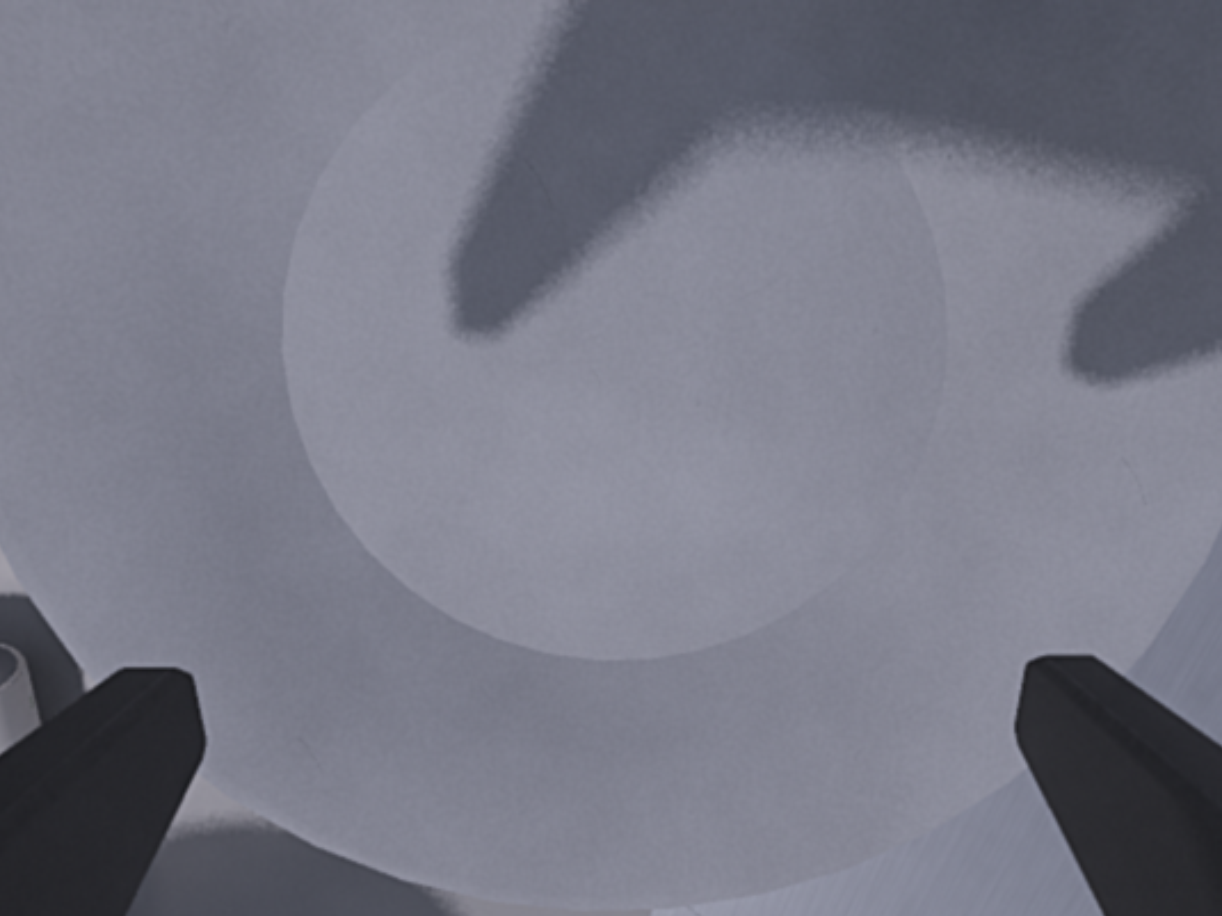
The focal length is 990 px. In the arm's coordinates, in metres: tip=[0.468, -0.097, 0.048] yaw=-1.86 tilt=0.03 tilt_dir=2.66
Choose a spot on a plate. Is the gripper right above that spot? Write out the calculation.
Plate: pixel (604, 394)
Spot straight below the gripper: (616, 479)
Error right in the image ≈ -0.002 m
Error up in the image ≈ 0.013 m
Image right, in the arm's axes = (cos(yaw), sin(yaw)) = (cos(-1.86), sin(-1.86)) = (-0.285, -0.958)
Image up, in the arm's axes = (-sin(yaw), cos(yaw)) = (0.958, -0.285)
Move = error right * image right + error up * image up = -0.002 * (-0.285, -0.958) + 0.013 * (0.958, -0.285) = (0.013, -0.002) m
Goal = tip + move = (0.468, -0.097) + (0.013, -0.002) = (0.481, -0.099) m
Length of the move = sqrt(0.013^2 + (-0.002)^2) = 0.013 m
Lined up (within 0.02 m)? 0.013 < 0.02, so yes
